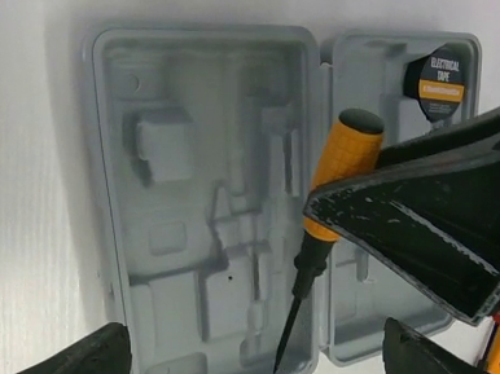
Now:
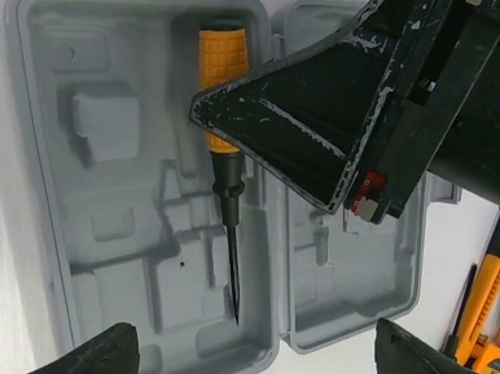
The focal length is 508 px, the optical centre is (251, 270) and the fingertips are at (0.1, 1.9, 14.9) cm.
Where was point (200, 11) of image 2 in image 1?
[254, 44]
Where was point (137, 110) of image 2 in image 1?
[194, 135]
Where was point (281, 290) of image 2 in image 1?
[322, 304]
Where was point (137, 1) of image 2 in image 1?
[199, 38]
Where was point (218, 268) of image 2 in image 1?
[263, 282]
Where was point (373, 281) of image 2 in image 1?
[411, 298]
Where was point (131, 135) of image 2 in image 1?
[188, 158]
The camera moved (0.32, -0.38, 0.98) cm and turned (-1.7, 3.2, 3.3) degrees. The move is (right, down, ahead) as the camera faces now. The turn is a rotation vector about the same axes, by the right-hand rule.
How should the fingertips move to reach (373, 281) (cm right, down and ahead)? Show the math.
In image 1: (411, 298)
Lens distortion: small
Corrected for the turn = (411, 298) rotated by (1.7, -3.2, -3.3) degrees = (381, 274)
Shift in x = 381 - 373 = 8 px, too small to triangulate
Estimated depth ~ 35.7 cm
Right of the camera = (x - centre x) * depth / focal length = (373 - 251) * 35.7 / 508 = 8.6 cm
Down from the camera = (y - centre y) * depth / focal length = (281 - 270) * 35.7 / 508 = 0.8 cm
Offset = (right, down, depth) - fingertips = (8.6, 0.8, 35.7) - (0.1, 1.9, 14.9) = (8.5, -1.1, 20.8) cm
Would closing now pinch that exact spot? no
